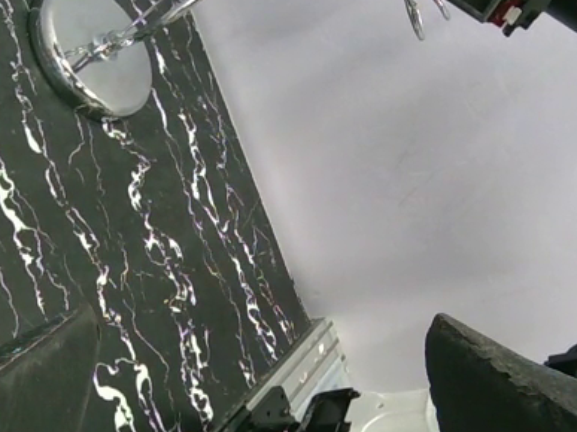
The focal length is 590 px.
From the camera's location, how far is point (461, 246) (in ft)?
2.568

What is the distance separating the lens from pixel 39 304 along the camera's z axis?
1.553 ft

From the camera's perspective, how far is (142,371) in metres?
0.552

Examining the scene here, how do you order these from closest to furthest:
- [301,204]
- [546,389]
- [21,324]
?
[546,389] → [21,324] → [301,204]

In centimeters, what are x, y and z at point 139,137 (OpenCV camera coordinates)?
(-16.4, -8.6, 64.0)

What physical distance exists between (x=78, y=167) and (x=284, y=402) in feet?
1.270

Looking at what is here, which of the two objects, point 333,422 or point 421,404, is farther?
point 333,422

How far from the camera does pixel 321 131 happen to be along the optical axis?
0.817 m

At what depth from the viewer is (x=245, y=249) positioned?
2.504 feet

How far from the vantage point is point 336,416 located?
1.896 ft

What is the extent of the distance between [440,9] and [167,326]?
0.492 metres

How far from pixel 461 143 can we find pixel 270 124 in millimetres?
264

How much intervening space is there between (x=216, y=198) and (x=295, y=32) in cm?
25.5

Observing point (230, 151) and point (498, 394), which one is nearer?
point (498, 394)

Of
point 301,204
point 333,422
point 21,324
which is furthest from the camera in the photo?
point 301,204

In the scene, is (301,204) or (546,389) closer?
(546,389)

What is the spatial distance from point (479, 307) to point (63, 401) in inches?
29.40

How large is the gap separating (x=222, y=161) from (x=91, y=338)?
2.105 feet

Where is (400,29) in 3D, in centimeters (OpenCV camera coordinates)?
(13.9, -23.4, 74.7)

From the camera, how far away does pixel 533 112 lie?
712mm

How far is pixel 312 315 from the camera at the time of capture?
882 mm

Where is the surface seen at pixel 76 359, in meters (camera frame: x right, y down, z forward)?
(-0.048, 0.033, 0.129)

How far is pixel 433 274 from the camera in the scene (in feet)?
2.652
